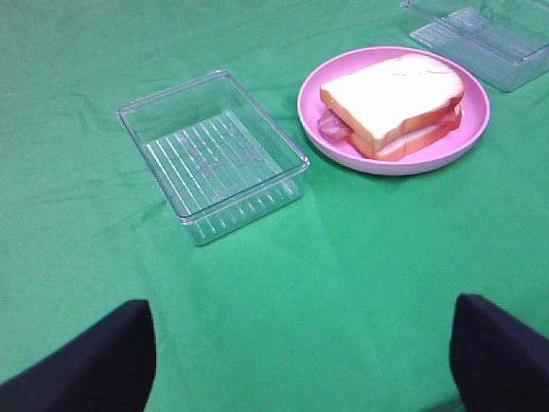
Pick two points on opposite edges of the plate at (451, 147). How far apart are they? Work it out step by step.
Actual span ≈ 20.7 cm
Edges: (298, 110), (489, 110)
Span in pixels = 489 - 298 = 191 px
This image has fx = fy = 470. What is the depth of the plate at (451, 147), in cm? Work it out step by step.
Depth = focal length × actual span / span in pixels = 470 × 20.7 / 191 = 50.9 cm
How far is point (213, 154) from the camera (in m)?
0.525
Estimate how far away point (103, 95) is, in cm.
61.0
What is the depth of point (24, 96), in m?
0.617
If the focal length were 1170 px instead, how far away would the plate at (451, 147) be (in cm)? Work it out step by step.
Depth = focal length × actual span / span in pixels = 1170 × 20.7 / 191 = 126.8 cm
